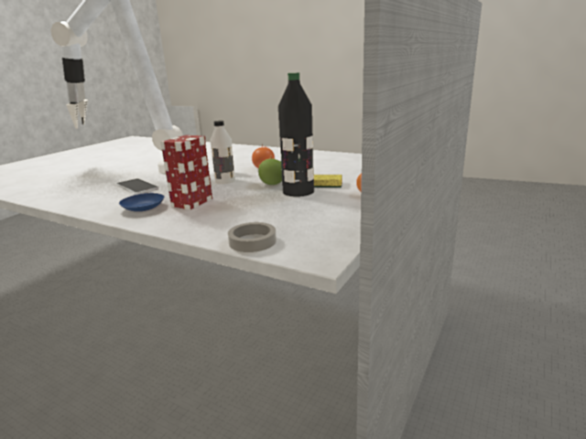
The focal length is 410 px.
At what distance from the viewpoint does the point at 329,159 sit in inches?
57.86

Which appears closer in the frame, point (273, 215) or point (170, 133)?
point (273, 215)

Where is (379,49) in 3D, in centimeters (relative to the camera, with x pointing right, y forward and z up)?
(11.0, 52.1, 21.5)

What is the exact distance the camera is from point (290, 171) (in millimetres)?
1075

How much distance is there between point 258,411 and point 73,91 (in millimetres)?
1178

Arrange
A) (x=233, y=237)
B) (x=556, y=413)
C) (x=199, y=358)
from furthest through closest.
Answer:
(x=199, y=358) → (x=556, y=413) → (x=233, y=237)

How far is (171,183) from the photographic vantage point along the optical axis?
40.74 inches

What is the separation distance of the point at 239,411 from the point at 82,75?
1187 millimetres

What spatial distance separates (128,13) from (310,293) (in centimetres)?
122.0

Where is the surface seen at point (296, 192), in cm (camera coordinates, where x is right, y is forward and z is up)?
(0.9, 109.3, 7.2)

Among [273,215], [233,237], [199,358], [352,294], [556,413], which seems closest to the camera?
[233,237]

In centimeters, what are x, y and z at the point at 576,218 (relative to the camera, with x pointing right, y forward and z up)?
(165.1, 239.6, 0.8)

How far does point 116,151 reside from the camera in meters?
1.777

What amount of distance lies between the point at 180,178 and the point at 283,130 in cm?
28.4

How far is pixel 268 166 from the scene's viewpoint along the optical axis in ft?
3.816

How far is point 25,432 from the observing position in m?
1.158

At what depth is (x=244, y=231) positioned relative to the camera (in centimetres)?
87.0

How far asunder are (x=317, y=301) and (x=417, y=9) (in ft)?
4.137

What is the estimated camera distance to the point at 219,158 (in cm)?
121.2

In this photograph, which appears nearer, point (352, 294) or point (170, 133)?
point (170, 133)

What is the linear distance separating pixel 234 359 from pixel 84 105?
1.032m

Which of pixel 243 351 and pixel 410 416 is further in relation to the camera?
pixel 243 351

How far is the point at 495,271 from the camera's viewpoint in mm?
1872
